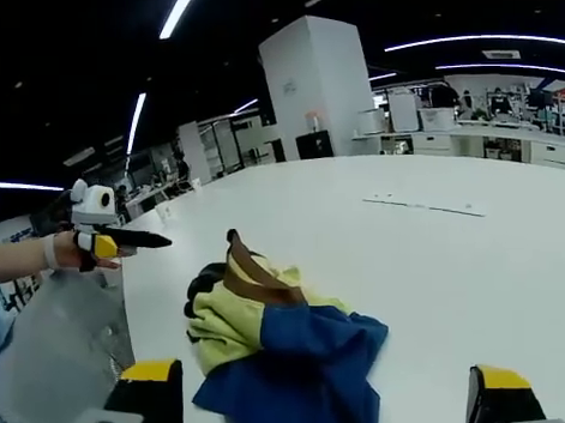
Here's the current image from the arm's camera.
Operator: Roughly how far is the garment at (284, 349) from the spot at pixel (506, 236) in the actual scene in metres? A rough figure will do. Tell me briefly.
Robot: Around 0.4 metres.
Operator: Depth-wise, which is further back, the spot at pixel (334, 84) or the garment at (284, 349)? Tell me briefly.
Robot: Probably the spot at pixel (334, 84).
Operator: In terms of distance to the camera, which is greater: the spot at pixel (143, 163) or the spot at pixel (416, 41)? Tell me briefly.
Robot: The spot at pixel (143, 163) lies farther out.
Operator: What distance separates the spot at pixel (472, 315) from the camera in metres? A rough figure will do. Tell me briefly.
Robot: The spot at pixel (472, 315) sits about 0.2 metres away.
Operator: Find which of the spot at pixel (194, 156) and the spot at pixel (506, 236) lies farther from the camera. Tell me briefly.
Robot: The spot at pixel (194, 156) is deeper.
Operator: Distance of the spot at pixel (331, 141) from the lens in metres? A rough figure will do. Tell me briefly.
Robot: It's about 2.9 metres away.
